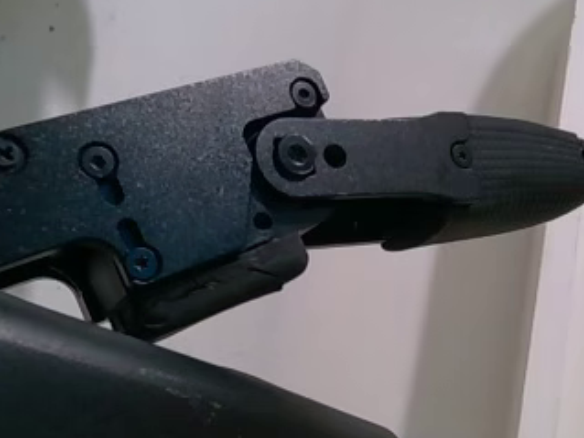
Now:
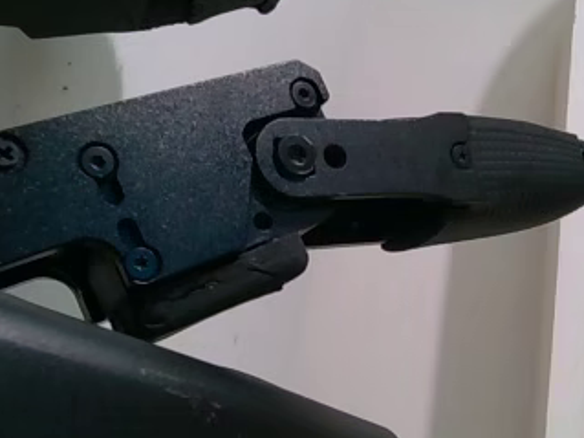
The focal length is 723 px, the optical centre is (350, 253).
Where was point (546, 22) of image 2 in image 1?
[545, 23]
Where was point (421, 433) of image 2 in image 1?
[398, 423]
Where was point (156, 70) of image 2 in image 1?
[148, 24]
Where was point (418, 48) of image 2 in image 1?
[417, 41]
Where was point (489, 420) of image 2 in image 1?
[467, 414]
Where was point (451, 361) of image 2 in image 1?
[432, 353]
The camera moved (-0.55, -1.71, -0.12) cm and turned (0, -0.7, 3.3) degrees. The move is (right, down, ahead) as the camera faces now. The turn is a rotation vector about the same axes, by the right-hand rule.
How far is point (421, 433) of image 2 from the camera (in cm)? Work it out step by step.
Match in image 1: (398, 423)
Lens distortion: small
Corrected for the turn = (398, 423) rotated by (0, 0.7, -3.3) degrees = (417, 420)
Parallax in y = 420 − 433 = -13 px
Pixels from centre = 420 − 253 = 167 px
Depth = (focal length × move down − pixels from centre × move ahead) / parallax = (723 × (-1.71) − 167 × (-0.12)) / (-13) = (-1236.33 − (-20.04)) / (-13) = -1216.29 / (-13) = 93.6 cm
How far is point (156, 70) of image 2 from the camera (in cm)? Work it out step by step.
Match in image 1: (148, 24)
Lens distortion: small
Corrected for the turn = (148, 24) rotated by (0, 0.7, -3.3) degrees = (145, 36)
Parallax in y = 36 − 70 = -34 px
Pixels from centre = 36 − 253 = -217 px
Depth = (focal length × move down − pixels from centre × move ahead) / parallax = (723 × (-1.71) − (-217) × (-0.12)) / (-34) = (-1236.33 − 26.04) / (-34) = -1262.37 / (-34) = 37.1 cm
